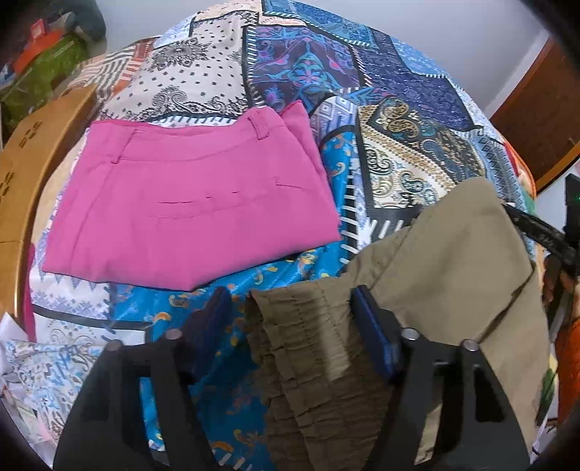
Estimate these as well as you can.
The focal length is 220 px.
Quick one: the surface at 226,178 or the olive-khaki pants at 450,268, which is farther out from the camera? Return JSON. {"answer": "surface at 226,178"}
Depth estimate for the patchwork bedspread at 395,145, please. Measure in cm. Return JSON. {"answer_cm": 15.9}
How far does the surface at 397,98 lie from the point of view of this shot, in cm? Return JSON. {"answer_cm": 17.0}
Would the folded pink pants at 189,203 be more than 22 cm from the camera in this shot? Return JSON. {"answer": false}
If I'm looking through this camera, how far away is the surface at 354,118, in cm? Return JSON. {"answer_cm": 16.7}
